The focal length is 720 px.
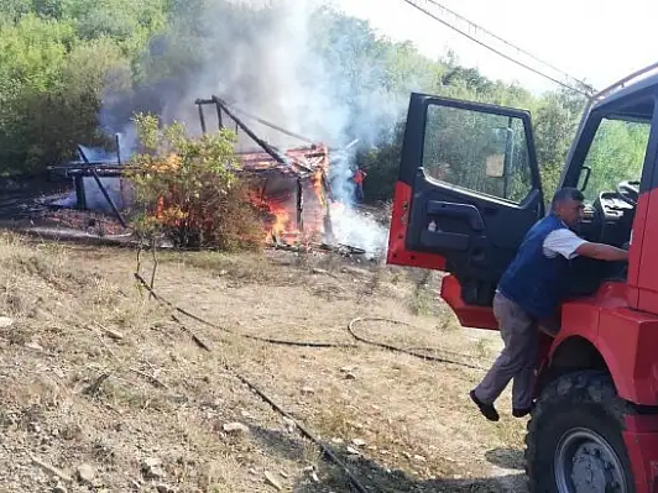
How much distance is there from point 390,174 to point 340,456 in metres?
23.9

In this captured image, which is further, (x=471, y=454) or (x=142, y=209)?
(x=142, y=209)

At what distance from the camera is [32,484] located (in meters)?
3.79

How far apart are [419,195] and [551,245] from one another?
1.06 meters

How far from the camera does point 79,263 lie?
445 inches

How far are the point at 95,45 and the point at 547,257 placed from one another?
32.1 meters

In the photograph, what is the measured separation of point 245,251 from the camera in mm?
14214

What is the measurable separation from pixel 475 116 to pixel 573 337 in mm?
1690

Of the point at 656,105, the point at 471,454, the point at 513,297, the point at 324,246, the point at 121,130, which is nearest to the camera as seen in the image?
the point at 656,105

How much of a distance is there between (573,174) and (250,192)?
35.4 ft

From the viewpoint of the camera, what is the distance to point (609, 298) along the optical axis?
378cm

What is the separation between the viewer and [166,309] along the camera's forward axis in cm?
809

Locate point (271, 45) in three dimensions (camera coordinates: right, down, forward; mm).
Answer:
(-2138, -7493, 26785)

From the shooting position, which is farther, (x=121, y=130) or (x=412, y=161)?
(x=121, y=130)

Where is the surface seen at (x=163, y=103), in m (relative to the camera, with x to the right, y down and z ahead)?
(-6.06, -5.26, 26.45)

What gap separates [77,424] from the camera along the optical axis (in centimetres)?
435

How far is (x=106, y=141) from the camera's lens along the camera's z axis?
1030 inches

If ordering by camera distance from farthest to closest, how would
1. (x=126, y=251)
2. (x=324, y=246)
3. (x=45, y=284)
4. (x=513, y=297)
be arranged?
(x=324, y=246), (x=126, y=251), (x=45, y=284), (x=513, y=297)

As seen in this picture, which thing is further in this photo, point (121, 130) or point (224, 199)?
point (121, 130)

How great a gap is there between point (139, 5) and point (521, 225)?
47.0 metres

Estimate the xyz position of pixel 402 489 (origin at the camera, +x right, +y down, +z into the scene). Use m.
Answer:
(0.47, 1.57, 4.63)

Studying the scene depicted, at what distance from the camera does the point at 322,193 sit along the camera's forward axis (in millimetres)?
19297

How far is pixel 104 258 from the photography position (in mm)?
12319
